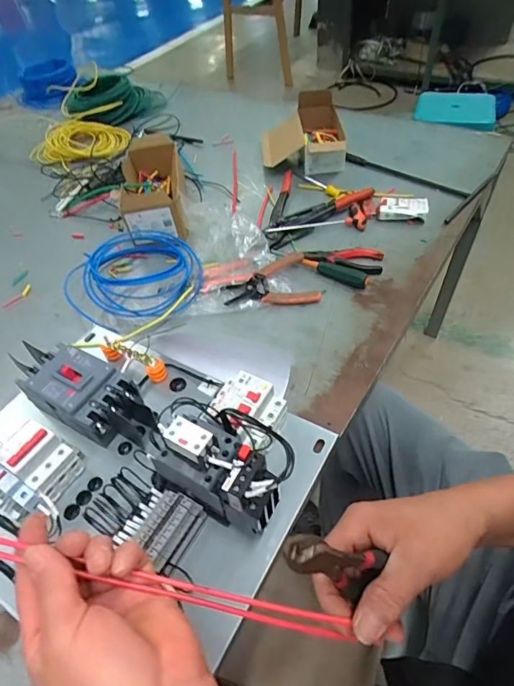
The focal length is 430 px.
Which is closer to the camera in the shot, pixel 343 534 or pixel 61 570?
pixel 61 570

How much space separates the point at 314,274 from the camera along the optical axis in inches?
27.93

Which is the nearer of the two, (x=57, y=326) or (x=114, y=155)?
(x=57, y=326)

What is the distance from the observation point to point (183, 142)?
1039 millimetres

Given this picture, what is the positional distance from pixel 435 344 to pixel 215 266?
3.112ft

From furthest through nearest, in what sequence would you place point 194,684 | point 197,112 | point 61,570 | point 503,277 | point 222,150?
point 503,277 → point 197,112 → point 222,150 → point 61,570 → point 194,684

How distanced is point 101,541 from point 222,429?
0.172 meters

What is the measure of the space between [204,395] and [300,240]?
0.366 metres

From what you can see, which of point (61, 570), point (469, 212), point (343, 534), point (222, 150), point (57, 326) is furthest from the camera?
point (222, 150)

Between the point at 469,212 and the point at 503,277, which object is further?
the point at 503,277

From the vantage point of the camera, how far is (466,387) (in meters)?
1.280

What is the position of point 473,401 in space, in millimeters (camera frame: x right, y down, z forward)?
(623, 169, 1248)

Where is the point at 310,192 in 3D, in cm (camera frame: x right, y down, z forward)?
(10.9, -30.7, 88.3)

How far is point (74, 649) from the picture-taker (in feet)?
0.746

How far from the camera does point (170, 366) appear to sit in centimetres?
59.9

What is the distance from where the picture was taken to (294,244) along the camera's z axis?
0.784m

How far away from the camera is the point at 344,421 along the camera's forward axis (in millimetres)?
540

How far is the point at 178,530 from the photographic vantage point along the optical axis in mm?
419

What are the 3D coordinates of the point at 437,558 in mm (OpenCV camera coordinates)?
(128, 152, 307)

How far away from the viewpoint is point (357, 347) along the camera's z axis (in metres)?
0.616

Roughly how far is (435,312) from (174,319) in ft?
3.194

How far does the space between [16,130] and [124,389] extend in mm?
1048

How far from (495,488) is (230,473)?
217mm
